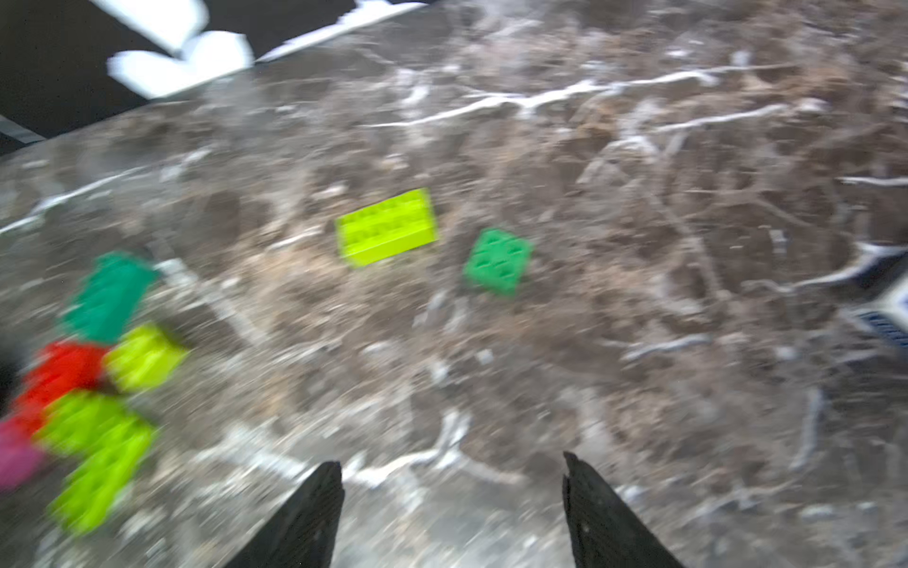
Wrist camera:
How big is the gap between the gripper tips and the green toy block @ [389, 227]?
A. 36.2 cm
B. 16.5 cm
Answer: B.
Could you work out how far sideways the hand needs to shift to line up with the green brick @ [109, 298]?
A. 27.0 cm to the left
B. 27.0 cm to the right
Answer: A.
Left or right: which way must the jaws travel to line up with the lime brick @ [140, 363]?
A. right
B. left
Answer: B.
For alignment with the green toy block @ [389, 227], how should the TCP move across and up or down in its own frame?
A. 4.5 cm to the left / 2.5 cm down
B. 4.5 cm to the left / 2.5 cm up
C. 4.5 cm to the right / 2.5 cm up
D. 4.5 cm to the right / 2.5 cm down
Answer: B.
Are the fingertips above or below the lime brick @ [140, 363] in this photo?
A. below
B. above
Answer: A.
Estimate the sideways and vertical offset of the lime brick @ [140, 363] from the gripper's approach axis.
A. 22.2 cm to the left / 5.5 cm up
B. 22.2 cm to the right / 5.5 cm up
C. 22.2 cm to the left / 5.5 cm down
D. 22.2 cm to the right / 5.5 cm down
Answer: C.
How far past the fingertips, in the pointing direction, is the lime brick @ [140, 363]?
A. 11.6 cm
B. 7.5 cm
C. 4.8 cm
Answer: A.
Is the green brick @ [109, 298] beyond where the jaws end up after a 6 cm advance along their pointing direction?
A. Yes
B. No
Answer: A.
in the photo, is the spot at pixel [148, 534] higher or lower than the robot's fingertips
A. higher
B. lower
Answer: B.
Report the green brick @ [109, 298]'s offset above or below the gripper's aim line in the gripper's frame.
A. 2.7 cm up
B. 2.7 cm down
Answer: B.
